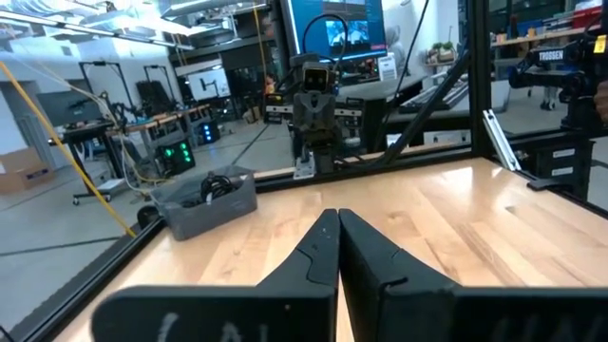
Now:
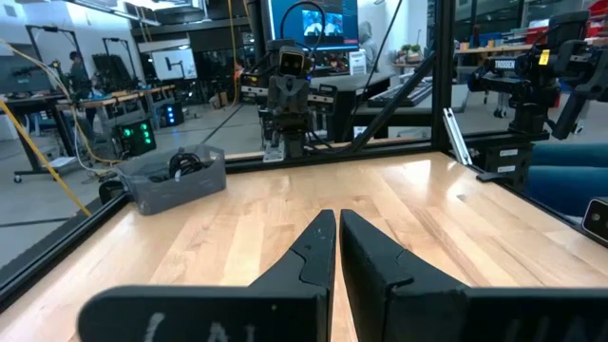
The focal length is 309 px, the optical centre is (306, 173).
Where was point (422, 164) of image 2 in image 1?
[463, 173]
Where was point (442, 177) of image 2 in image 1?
[486, 186]
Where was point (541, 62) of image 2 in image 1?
[596, 50]
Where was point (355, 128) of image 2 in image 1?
[388, 137]
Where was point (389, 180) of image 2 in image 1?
[426, 193]
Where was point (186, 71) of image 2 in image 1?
[220, 90]
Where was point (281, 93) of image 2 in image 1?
[306, 111]
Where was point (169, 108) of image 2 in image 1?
[206, 127]
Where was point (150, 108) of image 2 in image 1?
[188, 128]
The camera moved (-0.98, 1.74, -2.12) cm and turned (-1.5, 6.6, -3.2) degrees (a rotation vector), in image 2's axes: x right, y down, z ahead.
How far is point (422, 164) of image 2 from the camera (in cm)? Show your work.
Same point in image 1: (463, 173)
Lens distortion: small
Without the rotation = (463, 173) rotated by (1.5, -6.6, 3.2) degrees = (421, 172)
Parallax in y = 172 − 164 = 8 px, too small to triangulate
Estimated depth ≈ 68.9 cm
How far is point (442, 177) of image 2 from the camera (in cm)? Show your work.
Same point in image 1: (486, 186)
Lens distortion: small
Without the rotation = (486, 186) rotated by (1.5, -6.6, 3.2) degrees = (440, 186)
Parallax in y = 186 − 177 = 9 px, too small to triangulate
Estimated depth ≈ 60.8 cm
